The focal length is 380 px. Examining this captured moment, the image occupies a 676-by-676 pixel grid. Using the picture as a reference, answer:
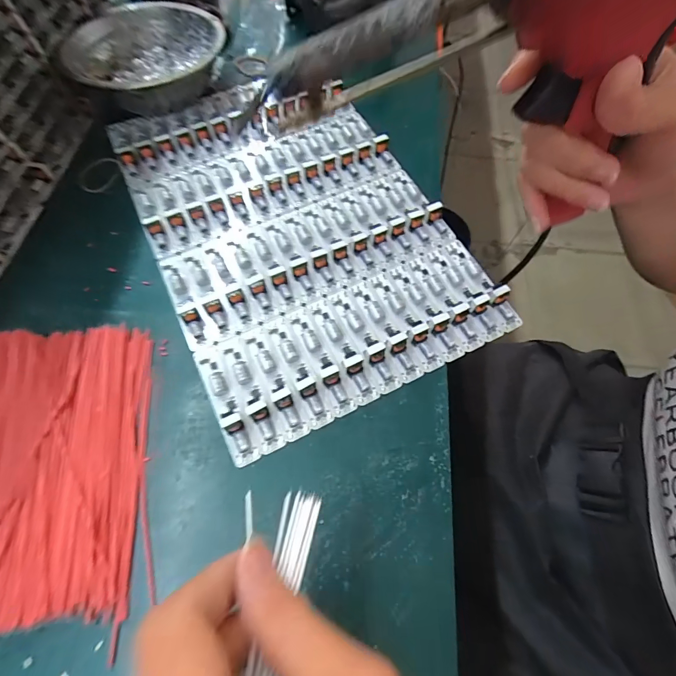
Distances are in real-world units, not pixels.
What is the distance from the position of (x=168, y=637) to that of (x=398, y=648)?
12.9 cm

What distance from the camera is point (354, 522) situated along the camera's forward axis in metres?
0.195

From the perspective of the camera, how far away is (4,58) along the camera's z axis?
271 millimetres

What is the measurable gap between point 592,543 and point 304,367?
0.258m

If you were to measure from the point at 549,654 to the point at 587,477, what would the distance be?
0.482 feet

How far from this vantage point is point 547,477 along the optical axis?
310 millimetres

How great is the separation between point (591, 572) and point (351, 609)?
22.0 cm

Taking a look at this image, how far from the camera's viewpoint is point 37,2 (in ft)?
0.972

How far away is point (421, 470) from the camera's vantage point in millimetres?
206

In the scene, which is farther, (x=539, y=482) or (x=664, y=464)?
(x=539, y=482)

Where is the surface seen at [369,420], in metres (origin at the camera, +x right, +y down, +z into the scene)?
(0.018, 0.047, 0.217)

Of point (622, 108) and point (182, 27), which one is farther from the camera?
point (182, 27)

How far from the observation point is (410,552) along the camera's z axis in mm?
189

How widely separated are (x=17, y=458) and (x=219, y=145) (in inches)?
10.16

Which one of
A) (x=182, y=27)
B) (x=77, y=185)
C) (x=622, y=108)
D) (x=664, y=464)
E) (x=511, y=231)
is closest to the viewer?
(x=622, y=108)

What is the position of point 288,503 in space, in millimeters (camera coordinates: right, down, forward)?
(-20, 67, 153)

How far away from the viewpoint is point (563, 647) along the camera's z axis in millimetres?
296

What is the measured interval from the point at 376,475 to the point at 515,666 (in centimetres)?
25.7

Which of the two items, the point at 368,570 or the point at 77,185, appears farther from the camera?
the point at 77,185

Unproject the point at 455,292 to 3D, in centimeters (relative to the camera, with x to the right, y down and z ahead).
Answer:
(7.8, -3.0, 25.1)

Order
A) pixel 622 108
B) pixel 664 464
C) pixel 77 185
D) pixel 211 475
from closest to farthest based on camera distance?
1. pixel 622 108
2. pixel 211 475
3. pixel 664 464
4. pixel 77 185

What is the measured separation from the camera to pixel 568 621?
0.963 ft

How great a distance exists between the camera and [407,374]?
22.9 cm
